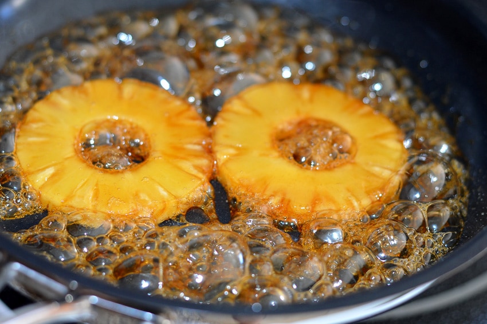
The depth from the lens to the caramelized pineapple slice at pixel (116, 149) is 14.0 in.
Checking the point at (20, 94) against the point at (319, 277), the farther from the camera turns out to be the point at (20, 94).
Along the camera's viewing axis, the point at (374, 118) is 14.7 in out.
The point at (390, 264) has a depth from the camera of 12.9 in.
